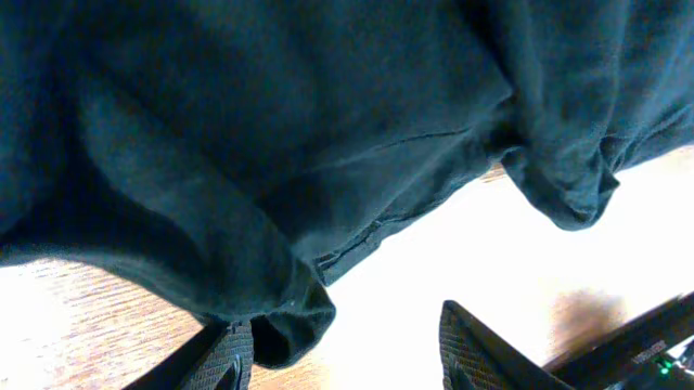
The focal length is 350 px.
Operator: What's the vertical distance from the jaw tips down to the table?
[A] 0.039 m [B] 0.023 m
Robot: A
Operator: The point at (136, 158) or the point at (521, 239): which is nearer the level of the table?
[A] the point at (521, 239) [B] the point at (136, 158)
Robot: A
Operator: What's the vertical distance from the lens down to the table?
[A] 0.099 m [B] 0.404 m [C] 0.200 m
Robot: A
